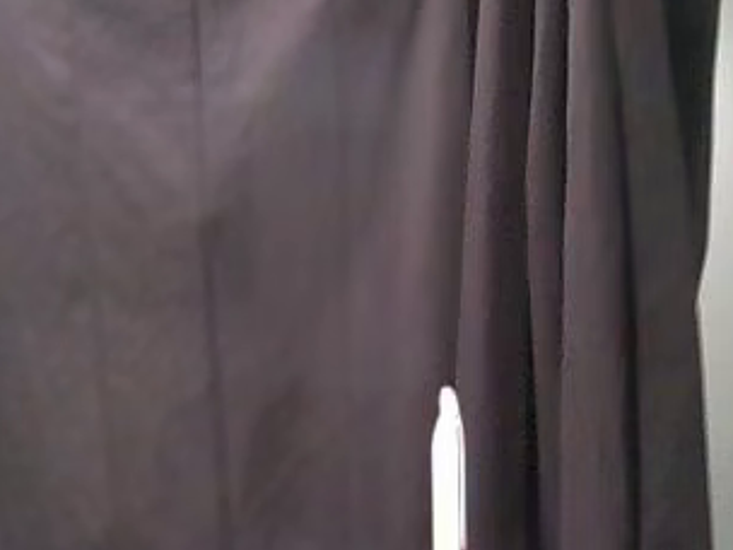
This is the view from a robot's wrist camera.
**Tell me whether point column 109, row 440 is closer to the camera than point column 558, row 425. True or false?**
false

**Which is more close to camera, point column 116, row 295 or point column 666, row 148?**
point column 666, row 148

**In this picture, how far from the camera is point column 186, row 449 (meters)? Number only.**
1.36

**Please report the distance between the lens and point column 244, row 428. Give it in meters. Number only.**
1.34

**Point column 664, row 394 closer than 2m to the lens? True or false?**
true

